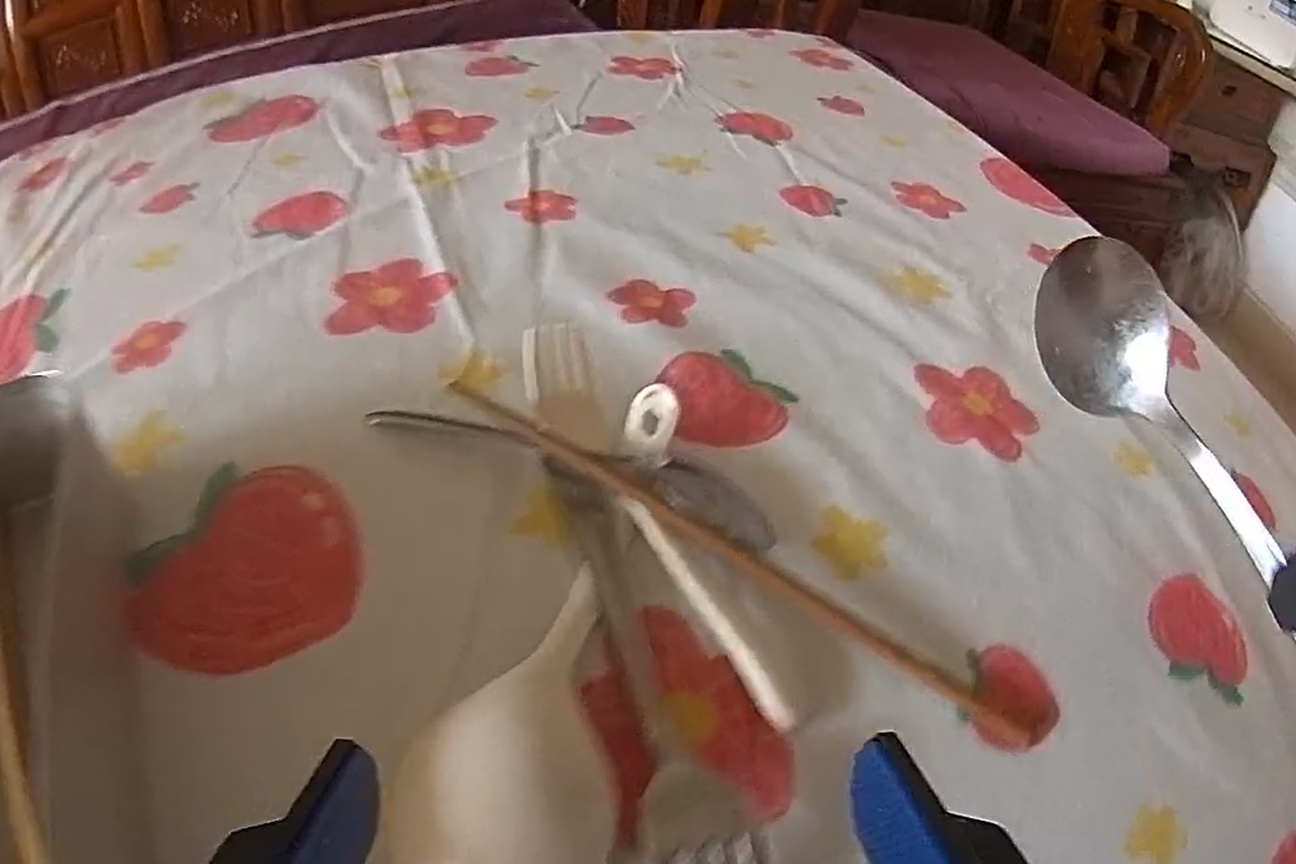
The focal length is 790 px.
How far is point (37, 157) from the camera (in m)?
0.426
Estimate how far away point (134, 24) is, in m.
0.813
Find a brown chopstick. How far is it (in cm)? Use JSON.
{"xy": [998, 722], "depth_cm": 20.6}
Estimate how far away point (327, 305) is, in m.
0.304
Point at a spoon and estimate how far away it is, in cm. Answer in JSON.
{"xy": [501, 808], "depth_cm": 16.4}
